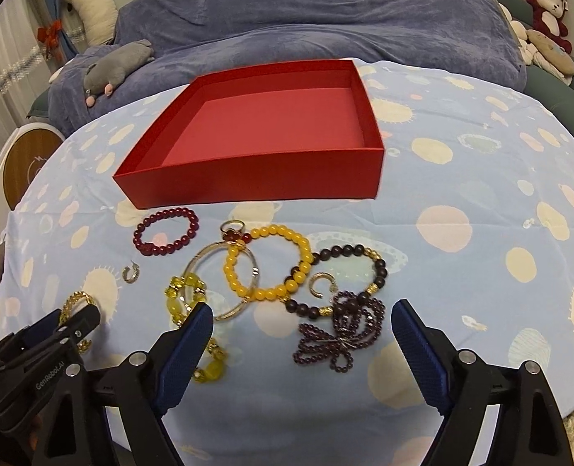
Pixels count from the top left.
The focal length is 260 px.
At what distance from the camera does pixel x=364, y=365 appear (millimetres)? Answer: 130 millimetres
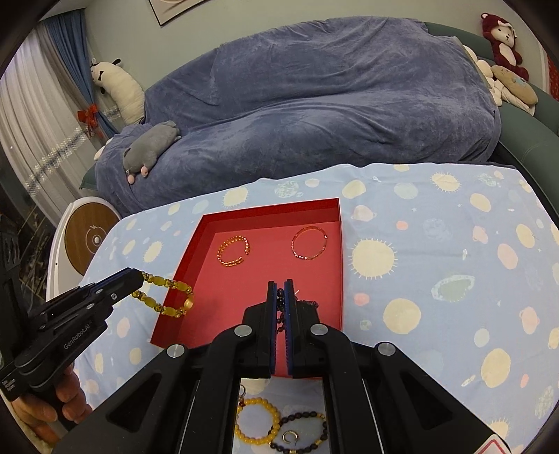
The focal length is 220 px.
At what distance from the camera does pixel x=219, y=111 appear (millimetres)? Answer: 1129 millimetres
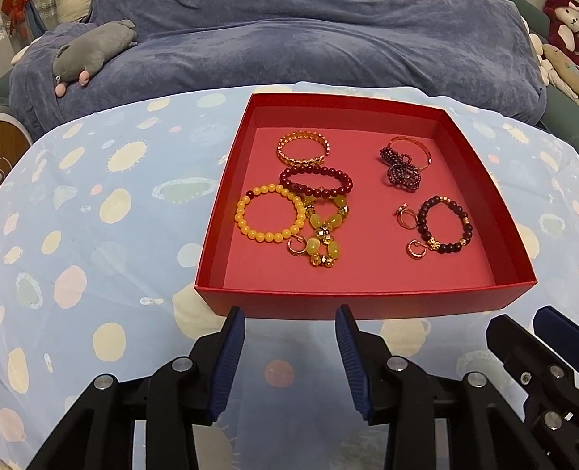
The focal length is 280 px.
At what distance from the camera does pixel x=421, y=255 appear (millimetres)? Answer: 209 millimetres
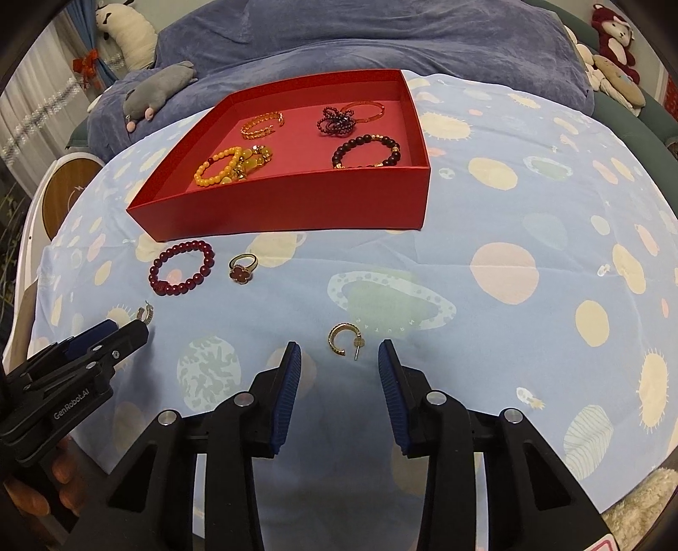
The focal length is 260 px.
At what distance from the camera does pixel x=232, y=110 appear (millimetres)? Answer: 292 millimetres
